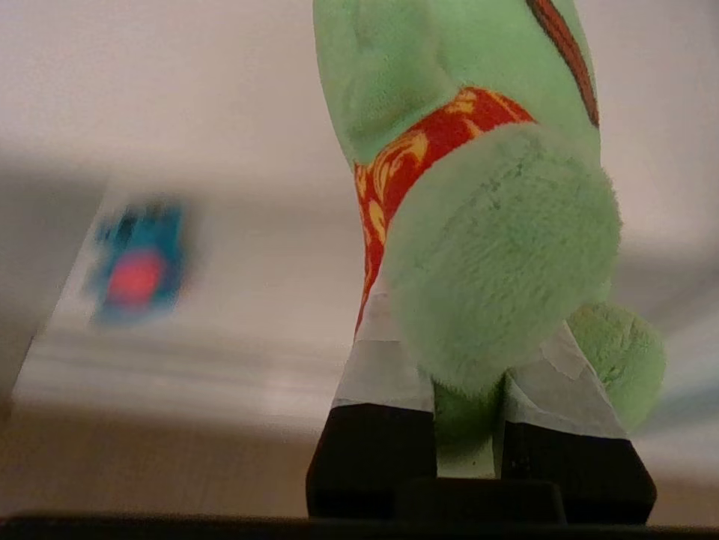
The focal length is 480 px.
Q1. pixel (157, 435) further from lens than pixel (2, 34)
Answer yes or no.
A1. Yes.

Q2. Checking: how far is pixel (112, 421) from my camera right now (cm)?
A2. 79.3 cm.

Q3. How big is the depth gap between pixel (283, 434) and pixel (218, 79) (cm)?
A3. 32.3 cm.

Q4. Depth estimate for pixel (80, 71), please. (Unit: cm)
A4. 39.6 cm.

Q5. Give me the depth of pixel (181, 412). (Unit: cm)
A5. 73.4 cm.

